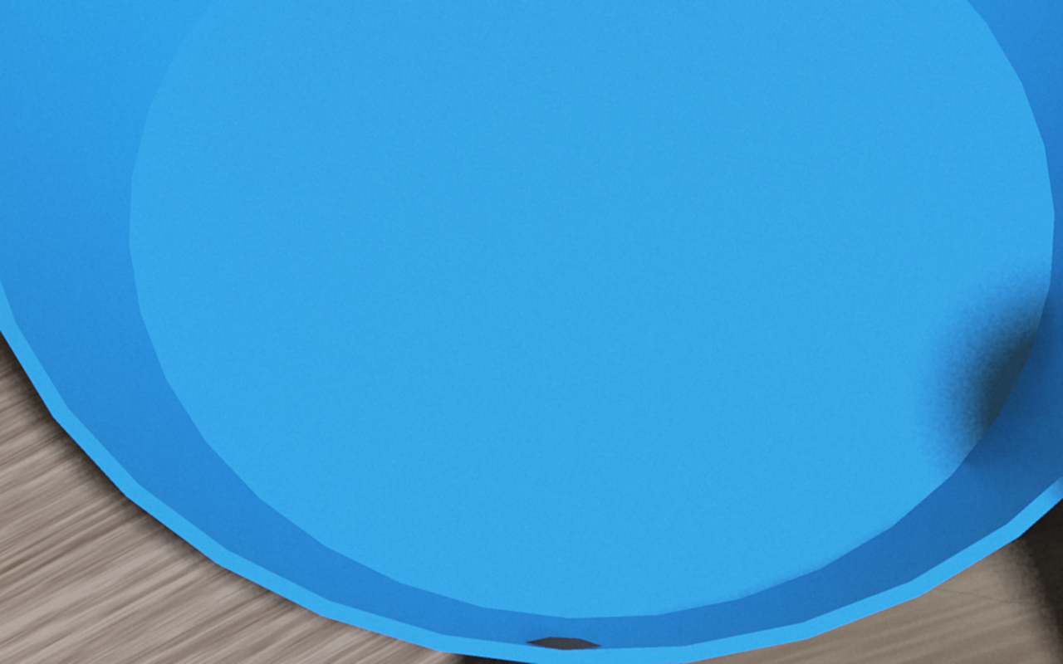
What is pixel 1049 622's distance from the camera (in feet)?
1.717

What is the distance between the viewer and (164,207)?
1.854 ft

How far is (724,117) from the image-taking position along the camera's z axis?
57.5cm

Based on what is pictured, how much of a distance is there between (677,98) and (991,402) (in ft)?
0.303

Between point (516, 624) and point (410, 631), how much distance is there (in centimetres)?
3.2

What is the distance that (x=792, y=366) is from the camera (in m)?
0.546

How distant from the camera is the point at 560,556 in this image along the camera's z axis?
1.727ft

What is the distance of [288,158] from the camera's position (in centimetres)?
57.1

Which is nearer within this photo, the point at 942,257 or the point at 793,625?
the point at 793,625

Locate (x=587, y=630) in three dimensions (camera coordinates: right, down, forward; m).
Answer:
(0.010, 0.053, 0.500)

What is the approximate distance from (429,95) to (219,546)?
0.132m

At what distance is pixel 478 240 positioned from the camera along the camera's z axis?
561 mm

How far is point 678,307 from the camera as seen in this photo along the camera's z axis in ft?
1.814

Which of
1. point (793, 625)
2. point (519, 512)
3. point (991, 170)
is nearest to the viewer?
point (793, 625)

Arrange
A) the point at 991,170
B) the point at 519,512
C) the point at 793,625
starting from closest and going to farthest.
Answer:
the point at 793,625
the point at 519,512
the point at 991,170

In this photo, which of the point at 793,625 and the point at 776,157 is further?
the point at 776,157

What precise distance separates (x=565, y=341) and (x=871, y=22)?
10.0 cm

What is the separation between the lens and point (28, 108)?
54.4 cm

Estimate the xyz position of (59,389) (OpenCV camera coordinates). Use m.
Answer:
(-0.084, 0.010, 0.499)

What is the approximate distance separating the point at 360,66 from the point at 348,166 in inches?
0.97

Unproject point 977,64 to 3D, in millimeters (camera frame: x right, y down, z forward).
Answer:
(92, -55, 581)

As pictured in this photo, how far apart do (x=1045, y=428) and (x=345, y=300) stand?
5.46 inches
